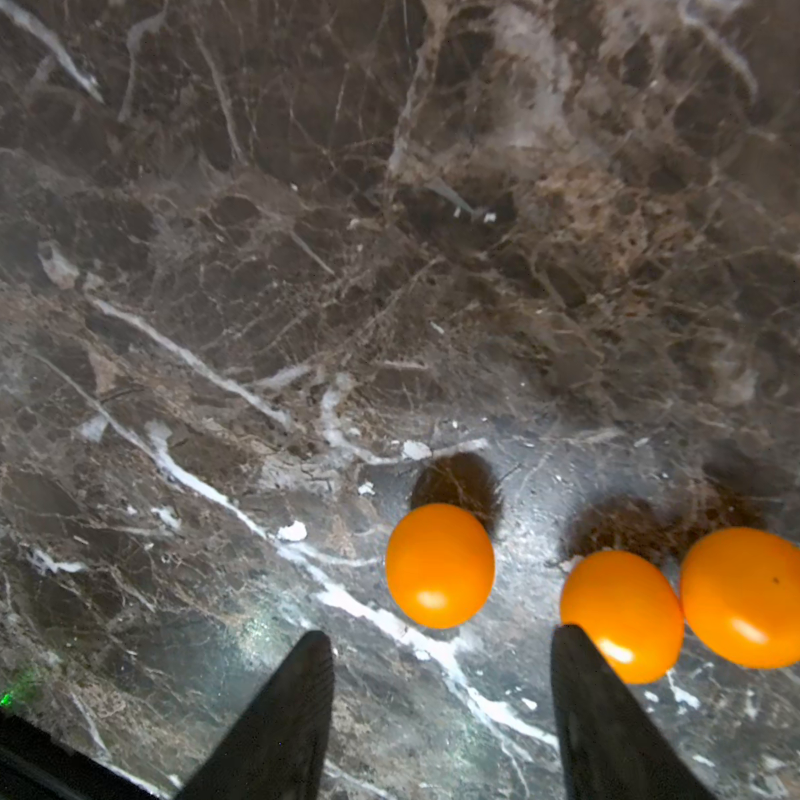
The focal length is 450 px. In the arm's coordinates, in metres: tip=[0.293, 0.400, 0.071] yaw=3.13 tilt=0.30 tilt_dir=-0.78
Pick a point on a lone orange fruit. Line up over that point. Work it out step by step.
Lone orange fruit: pixel (441, 565)
Spot straight below the gripper: (470, 561)
Offset right in the picture: about -0.007 m
Offset up in the picture: about -0.001 m
Picture right, in the arm's axes = (cos(yaw), sin(yaw)) = (cos(3.13), sin(3.13)) = (-1.000, 0.012)
Picture up, in the arm's axes = (-sin(yaw), cos(yaw)) = (-0.012, -1.000)
Move = offset right * picture right + offset up * picture up = -0.007 * (-1.000, 0.012) + (-0.001) * (-0.012, -1.000) = (0.007, 0.001) m
New position = tip + move = (0.293, 0.400) + (0.007, 0.001) = (0.300, 0.401) m
Distance to move = sqrt(0.007^2 + 0.001^2) = 0.007 m
Already lined up (within 0.02 m)? 0.007 < 0.02, so yes
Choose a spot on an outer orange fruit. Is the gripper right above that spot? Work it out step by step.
Outer orange fruit: pixel (754, 597)
Spot straight below the gripper: (470, 561)
Offset right in the picture: about 0.070 m
Offset up in the picture: about 0.002 m
Picture right, in the arm's axes = (cos(yaw), sin(yaw)) = (cos(3.13), sin(3.13)) = (-1.000, 0.012)
Picture up, in the arm's axes = (-sin(yaw), cos(yaw)) = (-0.012, -1.000)
Move = offset right * picture right + offset up * picture up = 0.070 * (-1.000, 0.012) + 0.002 * (-0.012, -1.000) = (-0.070, -0.001) m
New position = tip + move = (0.293, 0.400) + (-0.070, -0.001) = (0.223, 0.399) m
Distance to move = sqrt((-0.070)^2 + (-0.001)^2) = 0.070 m
Lined up (within 0.02 m)? 0.070 >= 0.02, so no
